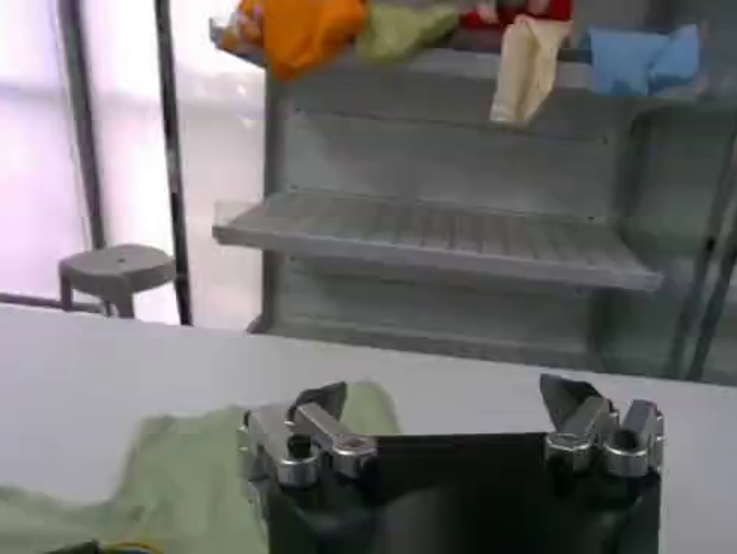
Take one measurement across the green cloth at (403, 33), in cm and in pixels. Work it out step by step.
Real span ≈ 14.4 cm
Endpoints: (361, 32), (444, 34)
Span in pixels = sqrt((444 - 361)^2 + (34 - 32)^2) = 83 px
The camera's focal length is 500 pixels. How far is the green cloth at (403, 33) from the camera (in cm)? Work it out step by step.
Distance from the camera = focal length * real span / span in pixels = 500 * 14.4 / 83 = 86.7 cm
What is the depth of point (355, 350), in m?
0.458
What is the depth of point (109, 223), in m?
1.648
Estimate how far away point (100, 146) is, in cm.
156.3
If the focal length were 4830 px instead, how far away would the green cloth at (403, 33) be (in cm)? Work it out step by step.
Distance from the camera = focal length * real span / span in pixels = 4830 * 14.4 / 83 = 838.0 cm
